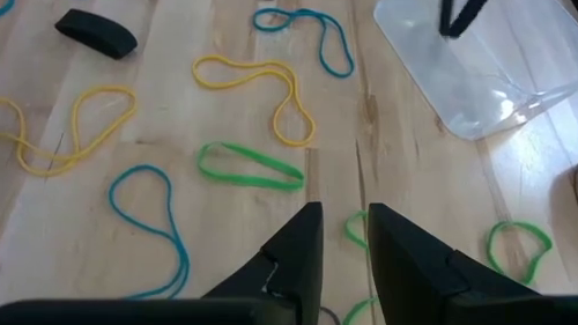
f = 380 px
[INFO] pixel (342,256) distance to camera (millimeters): 259
[INFO] distance camera to pixel (83,267) (millimeters): 224
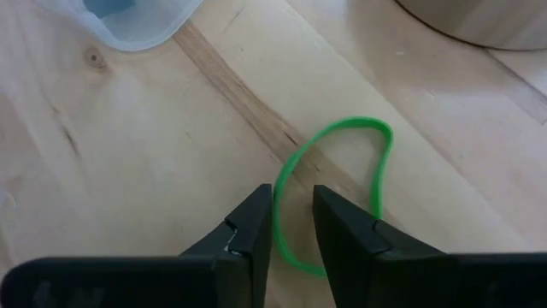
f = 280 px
[INFO] the table at (128,162) distance to camera (millimeters): 116
[INFO] distance camera to pixel (543,184) (millimeters): 111
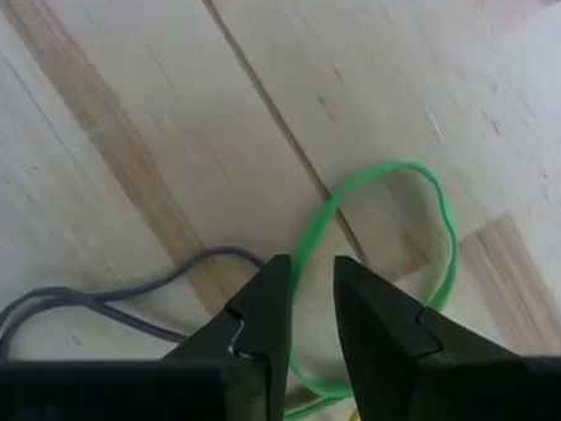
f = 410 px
[INFO] pixel (335,58) distance to camera (millimeters): 106
[INFO] distance camera to pixel (148,68) (millimeters): 104
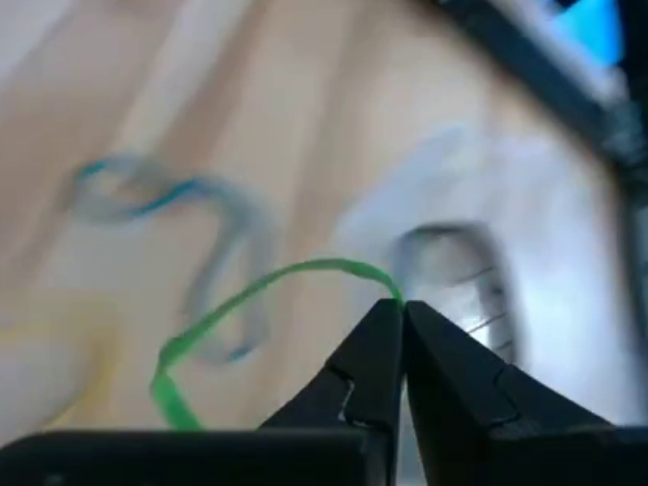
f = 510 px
[INFO] pixel (644,21) distance to camera (millimeters): 980
[INFO] distance camera to pixel (124,313) (millimeters): 210
